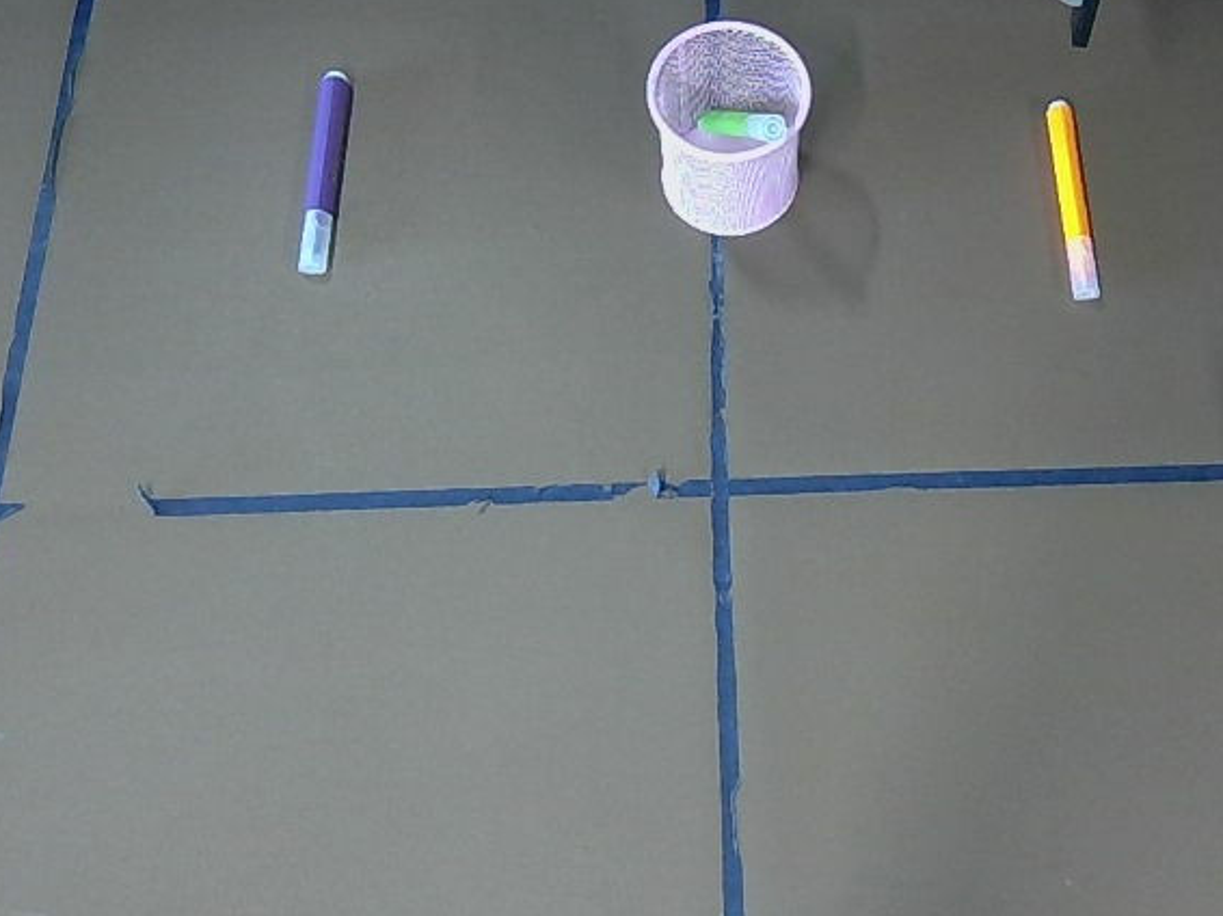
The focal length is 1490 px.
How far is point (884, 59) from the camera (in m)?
0.959
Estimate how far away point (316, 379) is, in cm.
85.0
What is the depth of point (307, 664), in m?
0.786
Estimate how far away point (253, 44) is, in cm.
93.7
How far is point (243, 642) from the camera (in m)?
0.790
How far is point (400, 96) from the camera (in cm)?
92.9
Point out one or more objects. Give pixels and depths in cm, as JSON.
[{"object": "orange highlighter pen", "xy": [1072, 186], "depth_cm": 91.6}, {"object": "purple highlighter pen", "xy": [333, 102], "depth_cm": 91.8}]
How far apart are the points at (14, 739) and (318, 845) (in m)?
0.169
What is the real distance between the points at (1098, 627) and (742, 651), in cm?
19.4
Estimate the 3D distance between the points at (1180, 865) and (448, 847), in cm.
37.2
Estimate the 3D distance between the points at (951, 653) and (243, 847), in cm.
37.4
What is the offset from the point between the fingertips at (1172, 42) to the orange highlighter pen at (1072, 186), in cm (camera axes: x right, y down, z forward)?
-1.5, 5.4, 19.4
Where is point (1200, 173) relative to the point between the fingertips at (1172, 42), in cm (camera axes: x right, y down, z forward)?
6.7, 4.5, 21.0
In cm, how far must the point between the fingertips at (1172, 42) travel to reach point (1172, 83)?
24.7
